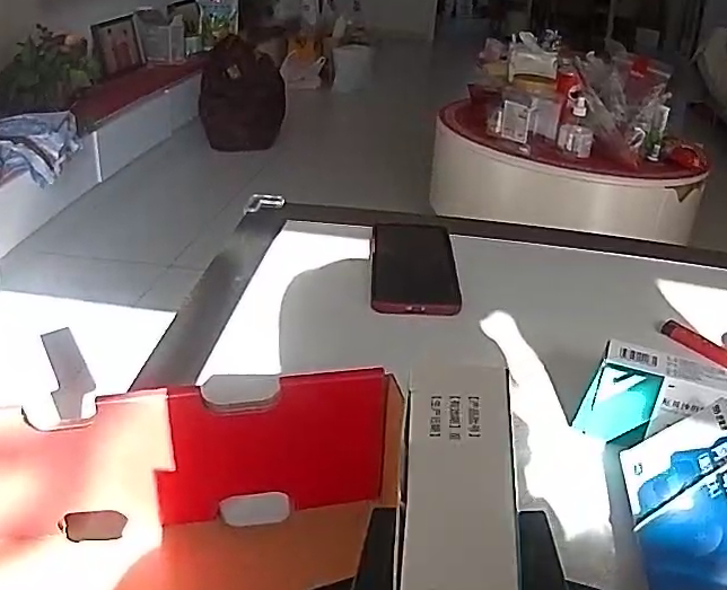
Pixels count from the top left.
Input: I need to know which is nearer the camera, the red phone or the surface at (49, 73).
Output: red phone
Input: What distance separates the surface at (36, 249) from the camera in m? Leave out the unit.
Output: 1.84
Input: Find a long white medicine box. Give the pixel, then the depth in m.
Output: (458, 531), 0.09m
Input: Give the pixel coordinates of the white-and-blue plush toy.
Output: Not found.
